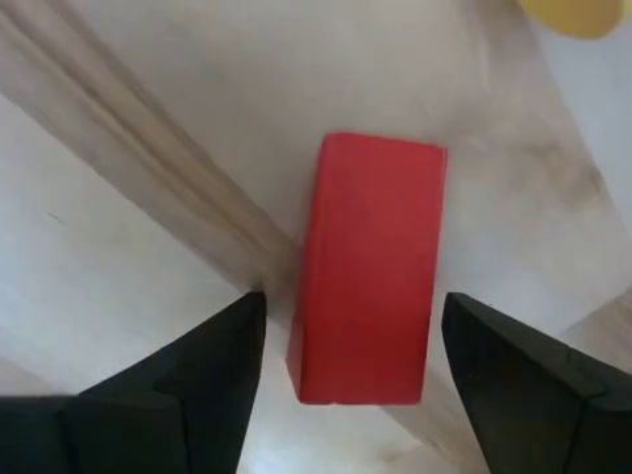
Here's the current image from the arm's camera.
Quick one: depth of the red bar block at 366,263, in centimetres? Reply in plain English. -> I'd estimate 9.5 centimeters.
Next: the point at 444,273 or the point at 178,21, which is closer to the camera? Reply in plain English. -> The point at 178,21 is the nearer one.
Under 20 centimeters from the camera, the point at 339,270? -> Yes.
I'd like to know the distance between the red bar block at 366,263 and the point at 178,21. Use centimetres. Reply in plain English. -> approx 6.1 centimeters
Nearer to camera: the point at 134,292, or the point at 96,21? Reply in plain English. -> The nearer one is the point at 96,21.
How long would a straight line from the point at 307,137 to the point at 618,138 be, in centimetres? Reply in plain English. -> Roughly 7.7 centimeters.
what's the real distance the point at 96,21 to the point at 339,270
Use centimetres. Reply in plain English. -> The distance is about 6.7 centimeters.
